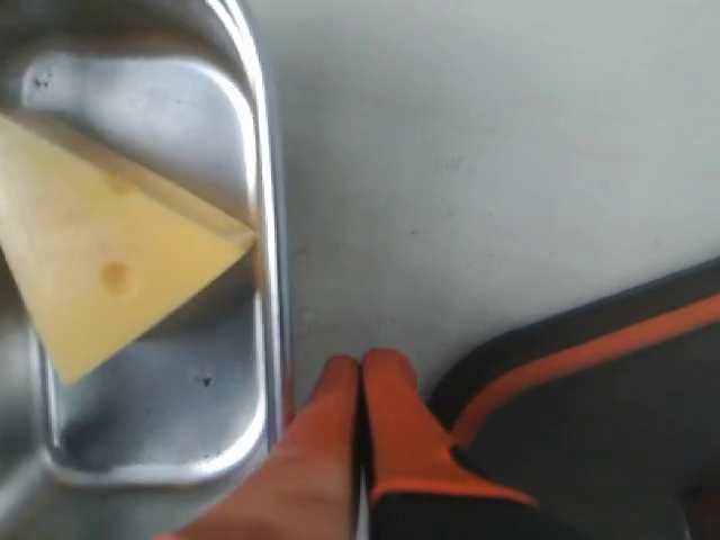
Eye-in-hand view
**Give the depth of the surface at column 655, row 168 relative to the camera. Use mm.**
143 millimeters.

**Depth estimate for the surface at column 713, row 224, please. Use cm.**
14.5 centimeters.

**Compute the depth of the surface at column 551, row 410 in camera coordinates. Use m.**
0.151 meters.

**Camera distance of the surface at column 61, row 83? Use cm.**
14.1 centimeters.

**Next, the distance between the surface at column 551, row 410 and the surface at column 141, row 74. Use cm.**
13.8 centimeters.

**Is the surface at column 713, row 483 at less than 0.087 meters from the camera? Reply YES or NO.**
NO.

